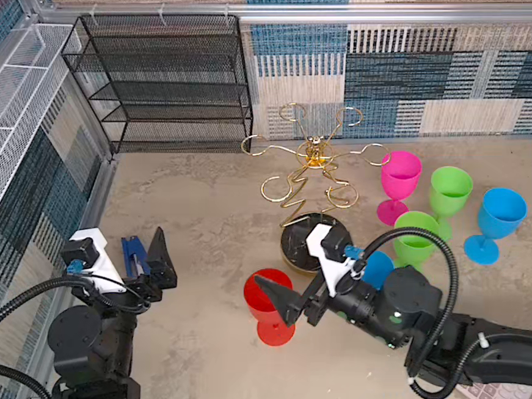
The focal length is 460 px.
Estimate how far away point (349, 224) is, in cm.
105.1
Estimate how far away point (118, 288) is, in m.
0.619
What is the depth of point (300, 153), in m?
0.808
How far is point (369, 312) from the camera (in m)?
0.598
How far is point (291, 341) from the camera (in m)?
0.899
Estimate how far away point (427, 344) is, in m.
0.537
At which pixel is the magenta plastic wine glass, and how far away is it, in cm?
(400, 176), 94.9 cm
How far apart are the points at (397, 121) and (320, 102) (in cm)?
21.4
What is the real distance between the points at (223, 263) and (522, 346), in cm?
65.6
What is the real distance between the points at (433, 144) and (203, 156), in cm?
60.5
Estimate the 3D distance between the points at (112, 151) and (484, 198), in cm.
94.2
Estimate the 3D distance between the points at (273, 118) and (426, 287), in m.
0.775
